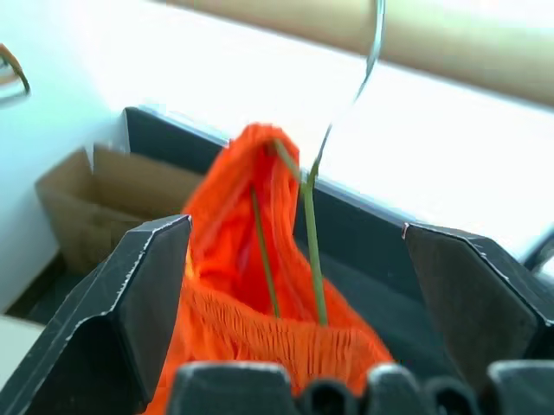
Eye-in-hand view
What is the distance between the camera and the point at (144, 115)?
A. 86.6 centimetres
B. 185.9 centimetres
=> A
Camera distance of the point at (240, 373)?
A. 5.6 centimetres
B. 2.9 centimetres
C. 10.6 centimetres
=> A
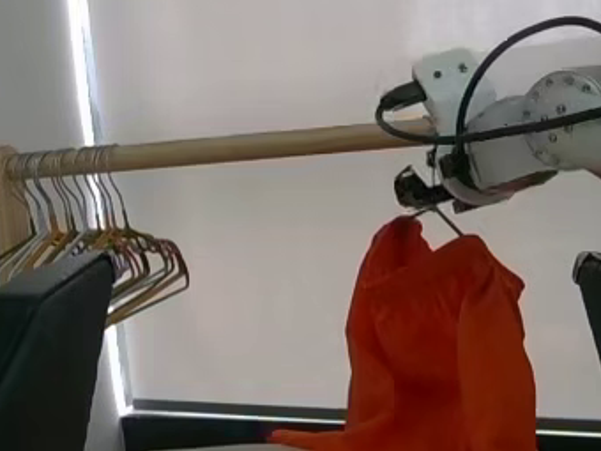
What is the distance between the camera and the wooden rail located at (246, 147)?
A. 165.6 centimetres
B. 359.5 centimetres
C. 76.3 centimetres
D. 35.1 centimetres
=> C
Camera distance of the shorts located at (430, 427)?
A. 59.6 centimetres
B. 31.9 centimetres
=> A
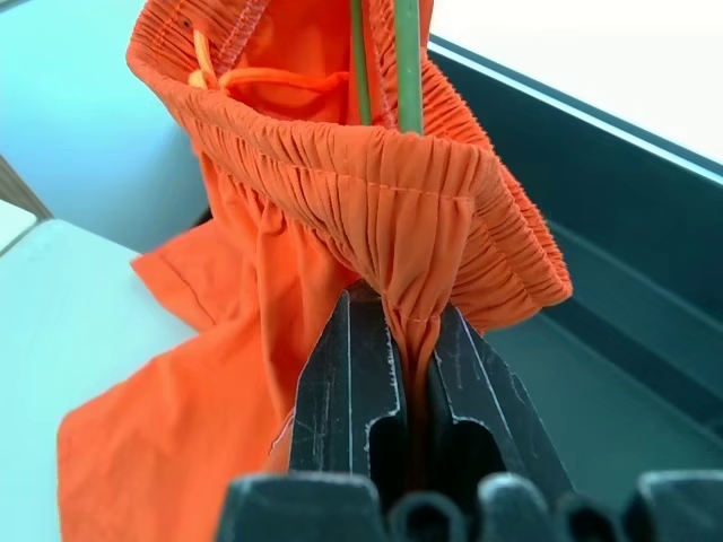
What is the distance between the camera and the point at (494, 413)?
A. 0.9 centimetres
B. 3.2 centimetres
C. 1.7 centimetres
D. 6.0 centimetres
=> D
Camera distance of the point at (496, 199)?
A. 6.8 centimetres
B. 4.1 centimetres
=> A
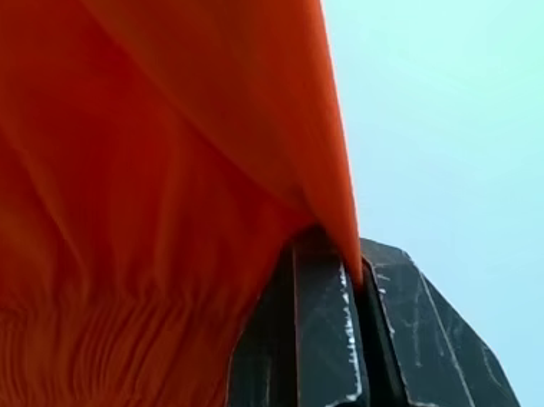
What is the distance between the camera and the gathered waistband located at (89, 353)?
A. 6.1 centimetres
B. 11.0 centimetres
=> B
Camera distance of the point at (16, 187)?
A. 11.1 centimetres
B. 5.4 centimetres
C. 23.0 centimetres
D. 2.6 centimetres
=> A
